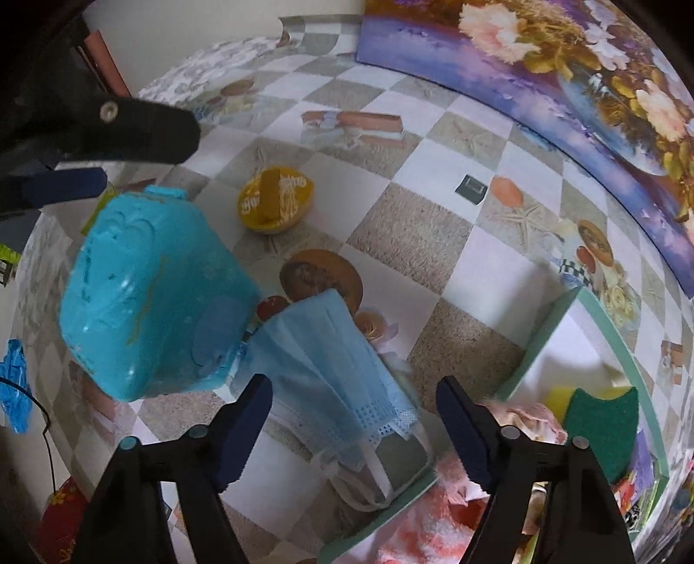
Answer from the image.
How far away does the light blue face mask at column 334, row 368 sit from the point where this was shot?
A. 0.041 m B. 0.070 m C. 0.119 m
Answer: C. 0.119 m
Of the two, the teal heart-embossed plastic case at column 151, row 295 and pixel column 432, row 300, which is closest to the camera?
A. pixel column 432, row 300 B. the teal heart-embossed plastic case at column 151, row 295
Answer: B. the teal heart-embossed plastic case at column 151, row 295
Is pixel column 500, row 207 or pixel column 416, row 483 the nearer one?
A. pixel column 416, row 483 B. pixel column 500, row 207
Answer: A. pixel column 416, row 483
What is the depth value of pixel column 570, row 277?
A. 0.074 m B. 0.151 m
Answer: B. 0.151 m
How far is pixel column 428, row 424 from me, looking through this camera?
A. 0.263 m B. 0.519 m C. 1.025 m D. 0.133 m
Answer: D. 0.133 m
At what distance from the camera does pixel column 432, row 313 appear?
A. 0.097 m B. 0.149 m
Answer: B. 0.149 m
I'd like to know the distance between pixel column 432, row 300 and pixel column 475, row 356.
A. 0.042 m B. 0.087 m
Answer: A. 0.042 m
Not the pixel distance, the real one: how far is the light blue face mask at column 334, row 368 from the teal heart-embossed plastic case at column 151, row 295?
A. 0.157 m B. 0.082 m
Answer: B. 0.082 m
